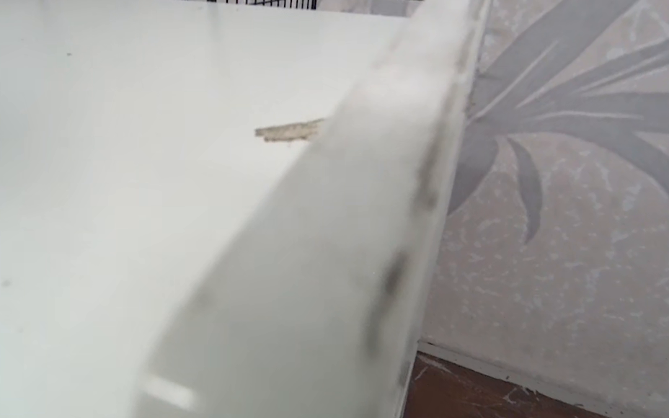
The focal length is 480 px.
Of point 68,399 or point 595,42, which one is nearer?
point 68,399

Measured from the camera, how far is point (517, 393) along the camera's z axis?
20.06 inches

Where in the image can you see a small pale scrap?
(288, 130)

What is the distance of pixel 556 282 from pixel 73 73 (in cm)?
47.9

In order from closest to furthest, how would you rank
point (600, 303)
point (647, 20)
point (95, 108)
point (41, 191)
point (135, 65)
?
point (41, 191)
point (95, 108)
point (135, 65)
point (647, 20)
point (600, 303)

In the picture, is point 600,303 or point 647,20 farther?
point 600,303

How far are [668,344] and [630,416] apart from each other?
0.07 metres

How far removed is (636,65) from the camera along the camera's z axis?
0.41 meters

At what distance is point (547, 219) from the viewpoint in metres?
0.48

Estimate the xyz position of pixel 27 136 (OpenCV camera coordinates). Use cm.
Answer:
(-6.1, -1.3, 8.6)

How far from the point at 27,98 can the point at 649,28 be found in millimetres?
421

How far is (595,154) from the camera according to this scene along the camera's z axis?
1.456 ft

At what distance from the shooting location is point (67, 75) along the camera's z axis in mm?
119

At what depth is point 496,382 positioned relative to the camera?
1.689 ft

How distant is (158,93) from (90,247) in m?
0.06

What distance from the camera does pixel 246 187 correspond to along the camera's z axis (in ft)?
0.23

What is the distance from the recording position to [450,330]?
1.835 ft

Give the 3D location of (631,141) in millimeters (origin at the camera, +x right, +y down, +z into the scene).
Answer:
(224, -50, 432)
